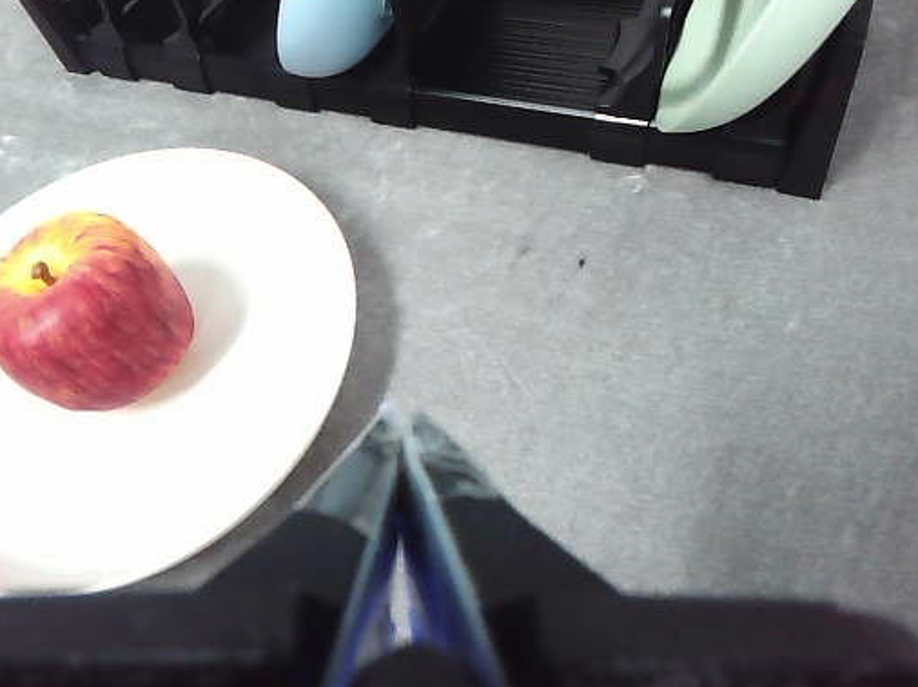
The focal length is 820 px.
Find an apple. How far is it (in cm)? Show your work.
Location: (84, 314)
Edges: (14, 246), (154, 385)
Span in the image = √((154 - 14)² + (385 - 246)²) = 197 px
Actual span ≈ 7.3 cm
Distance = focal length · actual span / span in the image = 820 · 7.3 / 197 = 30.4 cm
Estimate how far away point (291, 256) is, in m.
0.342
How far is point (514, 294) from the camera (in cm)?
32.9
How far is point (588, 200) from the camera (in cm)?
34.8
